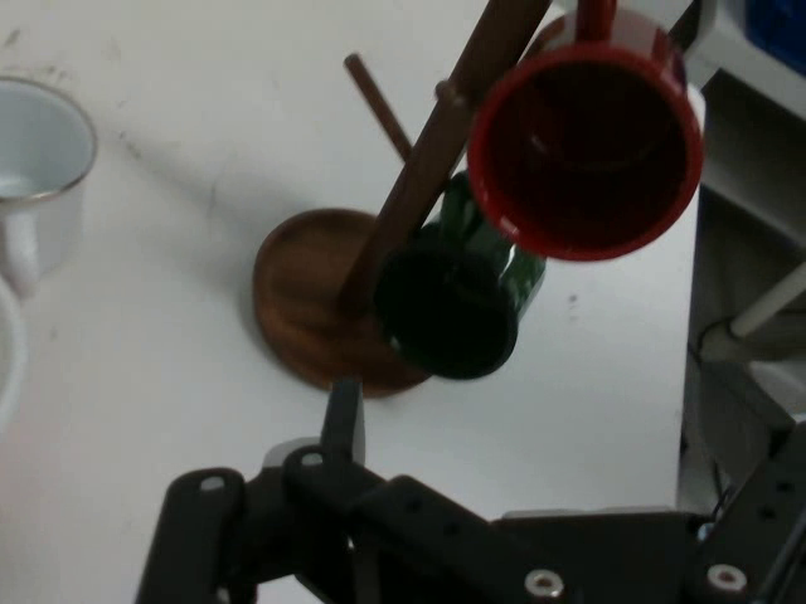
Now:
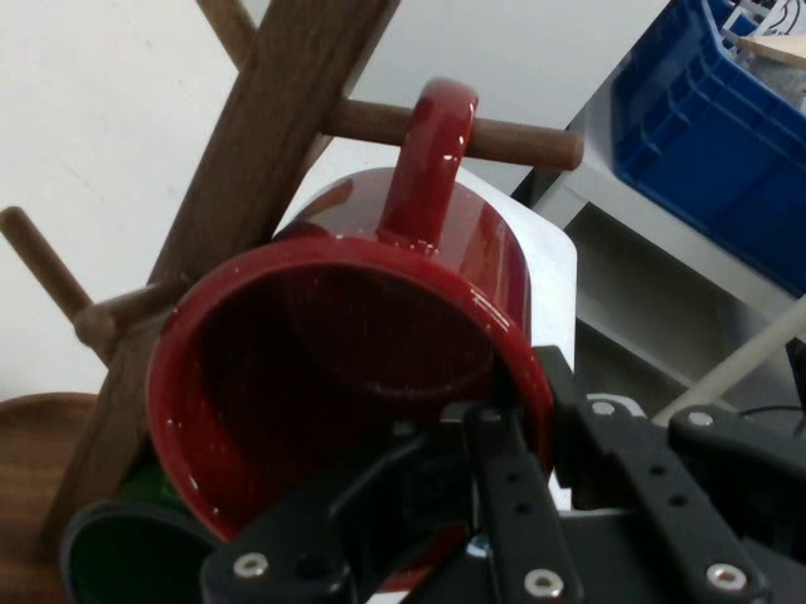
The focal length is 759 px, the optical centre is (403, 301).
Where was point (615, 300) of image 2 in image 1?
[745, 166]
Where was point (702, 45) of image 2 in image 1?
out of view
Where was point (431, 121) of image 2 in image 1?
out of view
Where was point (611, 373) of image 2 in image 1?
[739, 243]
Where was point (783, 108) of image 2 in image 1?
out of view
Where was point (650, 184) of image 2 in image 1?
[781, 45]
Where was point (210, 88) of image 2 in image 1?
out of view
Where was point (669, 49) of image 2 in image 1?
out of view
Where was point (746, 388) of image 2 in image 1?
out of view
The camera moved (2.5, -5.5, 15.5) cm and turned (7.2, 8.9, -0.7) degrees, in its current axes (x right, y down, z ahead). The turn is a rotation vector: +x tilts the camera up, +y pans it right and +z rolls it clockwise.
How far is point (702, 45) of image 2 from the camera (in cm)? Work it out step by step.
In image 1: out of view, so can't triangulate
Depth by eye ≈ 107.3 cm
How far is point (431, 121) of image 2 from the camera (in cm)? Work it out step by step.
In image 1: out of view, so can't triangulate
Depth by eye ≈ 15.8 cm
